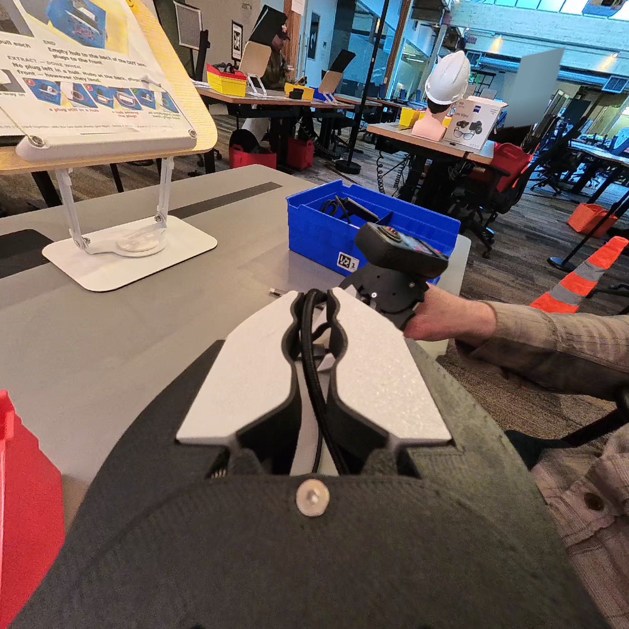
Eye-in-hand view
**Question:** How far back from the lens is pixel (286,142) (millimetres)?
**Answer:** 3299 millimetres

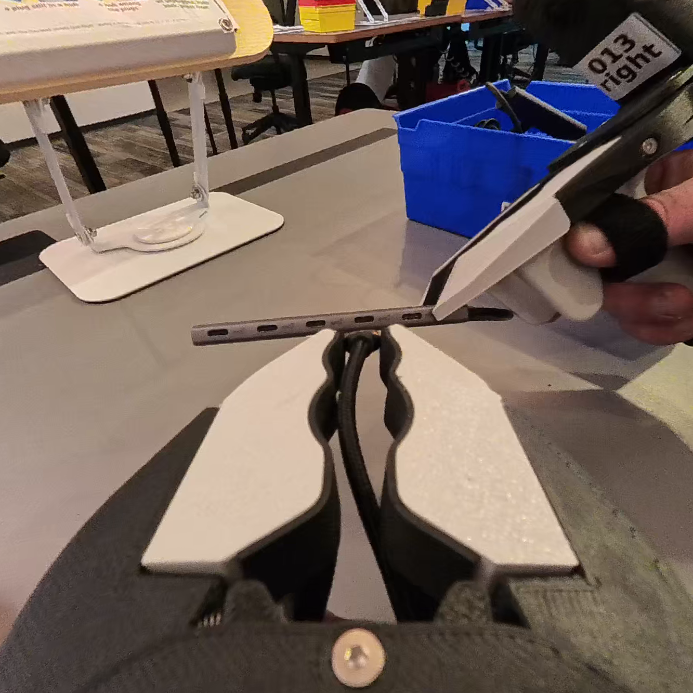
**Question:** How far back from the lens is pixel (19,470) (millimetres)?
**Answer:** 246 millimetres

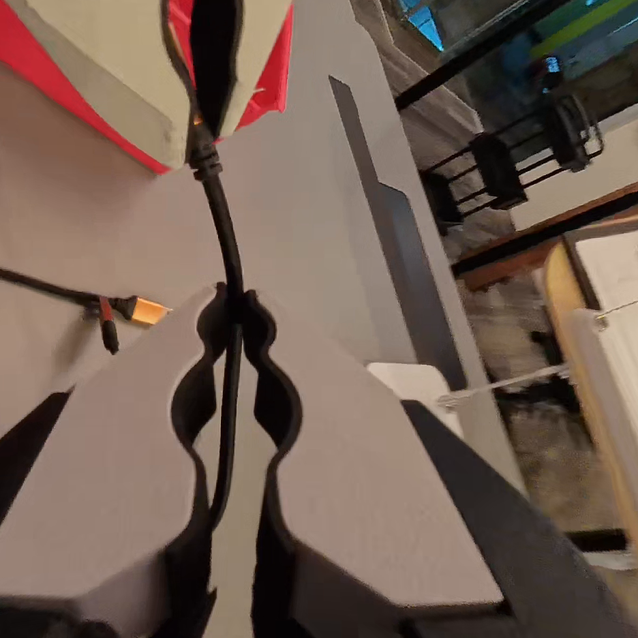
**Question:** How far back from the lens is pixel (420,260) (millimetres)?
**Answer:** 696 millimetres

